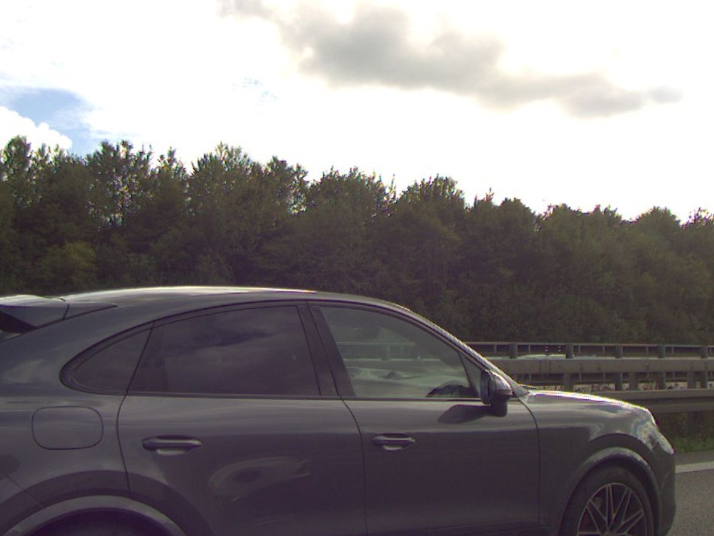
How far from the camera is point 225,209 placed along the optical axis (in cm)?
6567

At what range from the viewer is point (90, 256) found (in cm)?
6172

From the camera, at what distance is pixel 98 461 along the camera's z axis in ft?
8.89

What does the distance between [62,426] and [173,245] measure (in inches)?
2402

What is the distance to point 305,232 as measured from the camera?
69747mm

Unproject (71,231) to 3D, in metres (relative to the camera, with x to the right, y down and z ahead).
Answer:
(-22.98, -2.84, 62.08)

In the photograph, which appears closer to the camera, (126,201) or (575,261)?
(126,201)

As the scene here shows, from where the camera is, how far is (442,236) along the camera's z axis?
76.0m

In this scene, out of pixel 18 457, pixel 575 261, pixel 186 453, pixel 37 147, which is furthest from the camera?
pixel 575 261

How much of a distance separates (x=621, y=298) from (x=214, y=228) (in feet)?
140

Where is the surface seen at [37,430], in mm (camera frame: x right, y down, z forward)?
(-1128, 549, 2667)

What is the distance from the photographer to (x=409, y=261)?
2830 inches

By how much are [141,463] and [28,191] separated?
63205 mm

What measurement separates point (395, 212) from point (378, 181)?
28.7ft

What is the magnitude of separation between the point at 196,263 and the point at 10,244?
14.5m

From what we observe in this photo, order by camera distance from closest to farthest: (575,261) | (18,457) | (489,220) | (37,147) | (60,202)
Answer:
(18,457) → (60,202) → (37,147) → (489,220) → (575,261)

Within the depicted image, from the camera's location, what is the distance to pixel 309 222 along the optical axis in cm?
6694

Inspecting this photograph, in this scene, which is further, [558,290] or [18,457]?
[558,290]

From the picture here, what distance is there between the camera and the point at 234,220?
6258 cm

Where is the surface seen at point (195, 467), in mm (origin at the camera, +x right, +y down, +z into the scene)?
(-626, 738, 2971)

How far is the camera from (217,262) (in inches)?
2454

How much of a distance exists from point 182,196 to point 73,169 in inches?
361

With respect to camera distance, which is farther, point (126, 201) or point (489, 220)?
point (489, 220)
